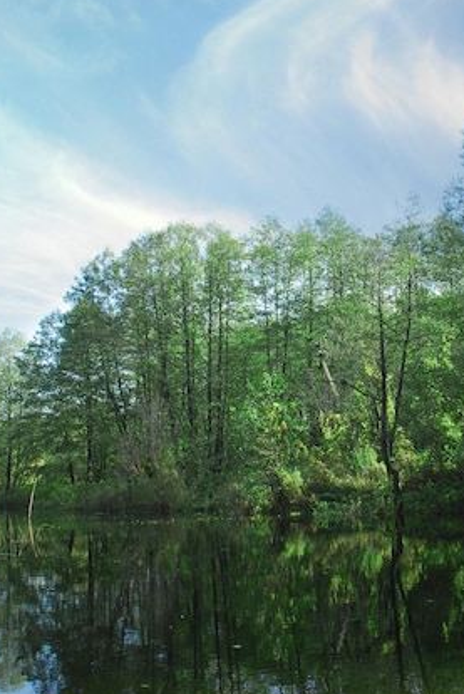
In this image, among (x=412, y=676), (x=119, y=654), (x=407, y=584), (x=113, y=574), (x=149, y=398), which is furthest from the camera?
(x=149, y=398)

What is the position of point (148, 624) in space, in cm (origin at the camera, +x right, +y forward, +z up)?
(-131, 1207, -437)

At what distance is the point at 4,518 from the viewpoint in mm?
41842

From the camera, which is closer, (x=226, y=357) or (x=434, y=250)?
(x=434, y=250)

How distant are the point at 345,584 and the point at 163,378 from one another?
31758 millimetres

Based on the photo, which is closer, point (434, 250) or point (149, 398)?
point (434, 250)

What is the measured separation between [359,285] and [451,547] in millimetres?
16587

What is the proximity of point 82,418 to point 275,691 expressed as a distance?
40782 mm

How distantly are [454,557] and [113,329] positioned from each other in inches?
1258

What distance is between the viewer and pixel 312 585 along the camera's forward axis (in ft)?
48.3

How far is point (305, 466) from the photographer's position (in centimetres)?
2935

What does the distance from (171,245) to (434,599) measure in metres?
35.5

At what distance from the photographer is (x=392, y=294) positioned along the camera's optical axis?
29008 mm

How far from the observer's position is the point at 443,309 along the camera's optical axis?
3018 cm

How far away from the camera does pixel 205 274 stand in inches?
1770

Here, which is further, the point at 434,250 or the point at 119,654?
the point at 434,250

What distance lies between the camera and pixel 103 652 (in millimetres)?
10368

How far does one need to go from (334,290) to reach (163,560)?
82.9 ft

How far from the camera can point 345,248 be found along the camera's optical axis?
40613 millimetres

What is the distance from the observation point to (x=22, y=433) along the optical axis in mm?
48884

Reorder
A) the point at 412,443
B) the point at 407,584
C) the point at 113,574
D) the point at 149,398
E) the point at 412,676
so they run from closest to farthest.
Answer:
the point at 412,676 < the point at 407,584 < the point at 113,574 < the point at 412,443 < the point at 149,398

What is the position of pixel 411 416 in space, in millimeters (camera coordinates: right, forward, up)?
(6782, 27724, -2624)

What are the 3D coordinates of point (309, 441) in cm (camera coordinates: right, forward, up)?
(328, 3137, -399)
